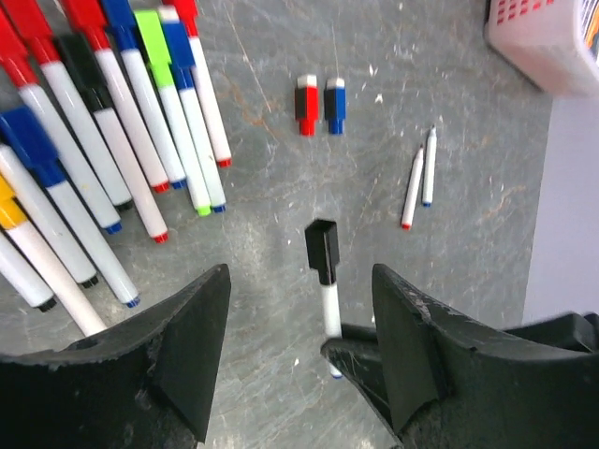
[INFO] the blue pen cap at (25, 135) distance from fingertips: 127 mm
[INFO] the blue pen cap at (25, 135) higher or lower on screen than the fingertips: higher
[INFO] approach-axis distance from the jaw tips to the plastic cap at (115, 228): 34 mm
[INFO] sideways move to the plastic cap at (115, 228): left by 92 mm
